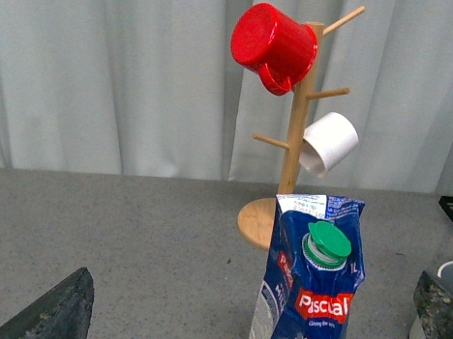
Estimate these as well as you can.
> How wide does the hand have to open to take the red mug? (in cm)
6.7cm
> How far from the camera would you say the red mug is? (in cm)
38.6cm
> camera to the milk distance pls
(in cm)
25.4cm
> How much does the red mug measure along its longest side? (in cm)
9.4cm
